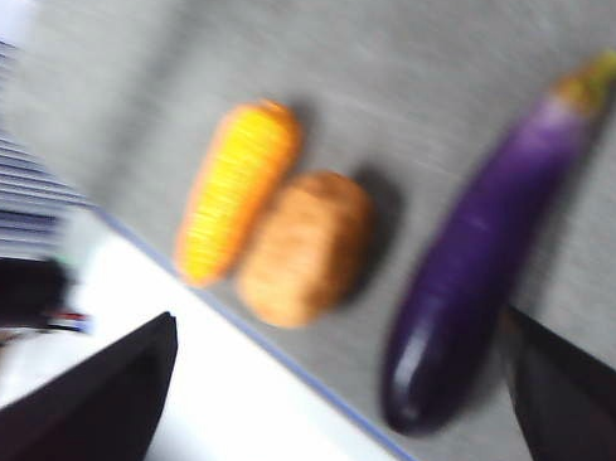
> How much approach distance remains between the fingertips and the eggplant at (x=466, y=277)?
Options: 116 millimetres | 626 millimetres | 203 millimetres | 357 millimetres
116 millimetres
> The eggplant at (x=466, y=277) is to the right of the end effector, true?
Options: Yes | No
Yes
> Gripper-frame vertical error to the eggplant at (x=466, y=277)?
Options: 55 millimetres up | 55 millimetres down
55 millimetres down
